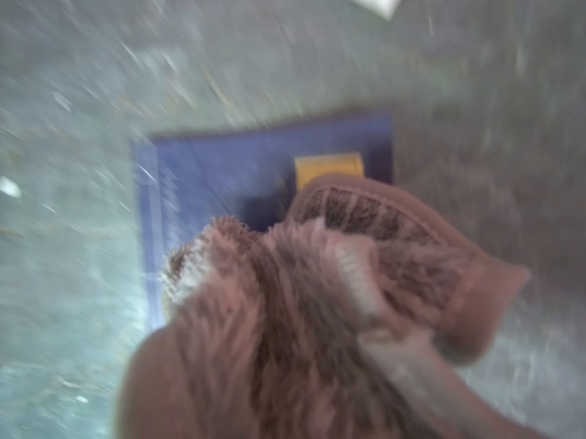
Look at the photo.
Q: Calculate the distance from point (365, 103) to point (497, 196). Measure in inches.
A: ~3 inches
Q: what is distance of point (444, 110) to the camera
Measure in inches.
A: ~5 inches
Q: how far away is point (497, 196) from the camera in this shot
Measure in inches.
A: ~5 inches
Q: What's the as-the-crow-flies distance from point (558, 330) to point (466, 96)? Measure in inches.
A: ~5 inches
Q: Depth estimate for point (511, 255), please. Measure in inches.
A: ~5 inches
